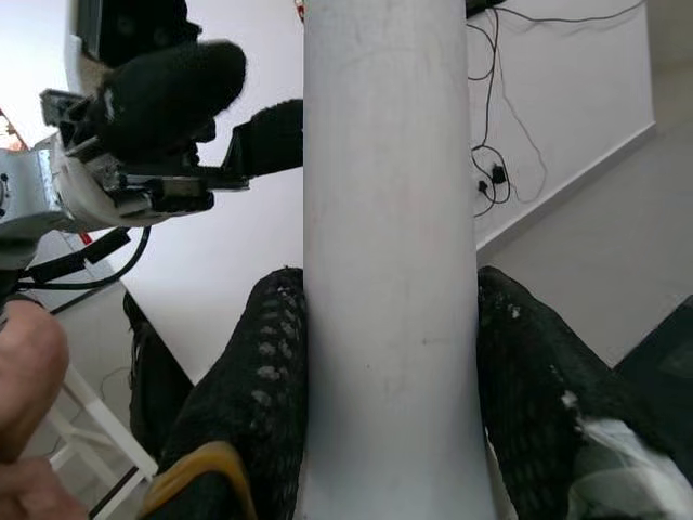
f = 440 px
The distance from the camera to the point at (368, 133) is 76 millimeters.
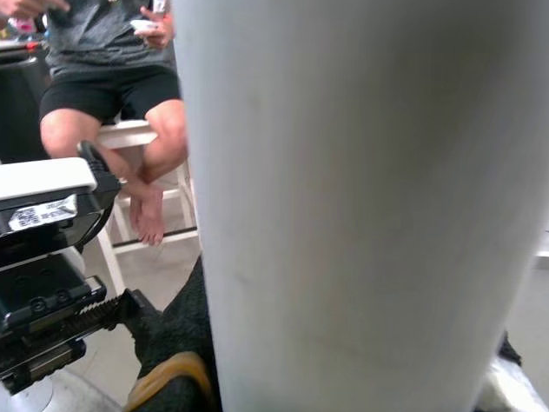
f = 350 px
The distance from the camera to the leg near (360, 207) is 48 millimeters.
